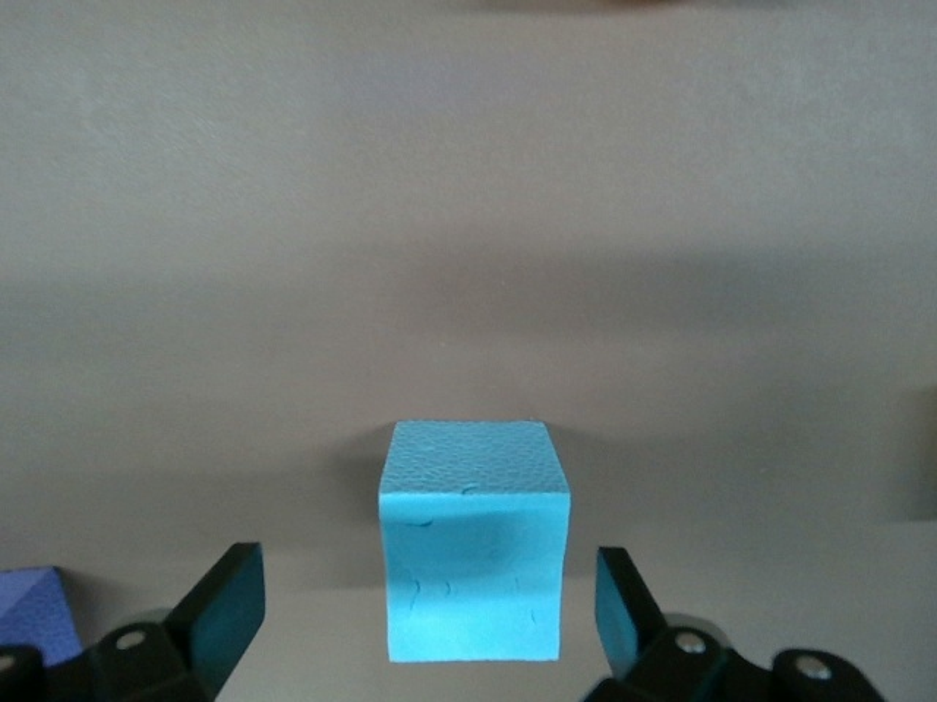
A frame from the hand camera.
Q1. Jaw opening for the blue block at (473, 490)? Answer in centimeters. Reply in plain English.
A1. Maybe 5.6 centimeters.

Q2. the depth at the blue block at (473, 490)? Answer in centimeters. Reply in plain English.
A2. About 17.6 centimeters.

